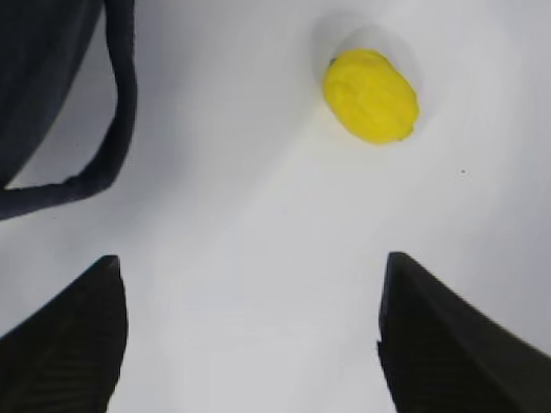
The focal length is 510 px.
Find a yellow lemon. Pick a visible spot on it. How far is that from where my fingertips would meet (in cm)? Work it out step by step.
Where the fingertips would meet: at (251, 289), depth ≈ 12.1 cm
Yellow lemon: at (371, 98), depth ≈ 31.0 cm
Forward = object depth − fingertip depth = 31.0 − 12.1 = 18.9 cm
Right of the fingertips ≈ 7.1 cm
Down from the fingertips ≈ -7.5 cm
Total distance = √(forward² + right² + down²) = √(18.9² + 7.1² + (-7.5)²) = 21.5 cm
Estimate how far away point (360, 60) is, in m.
0.311
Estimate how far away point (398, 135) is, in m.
0.311
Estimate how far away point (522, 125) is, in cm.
35.3
